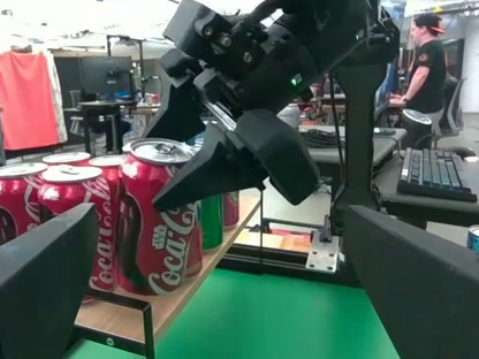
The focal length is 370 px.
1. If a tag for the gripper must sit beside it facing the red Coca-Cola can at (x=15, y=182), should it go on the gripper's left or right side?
left
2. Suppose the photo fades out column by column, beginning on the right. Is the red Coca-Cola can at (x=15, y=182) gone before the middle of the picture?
no
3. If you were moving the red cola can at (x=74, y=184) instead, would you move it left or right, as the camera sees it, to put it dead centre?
right
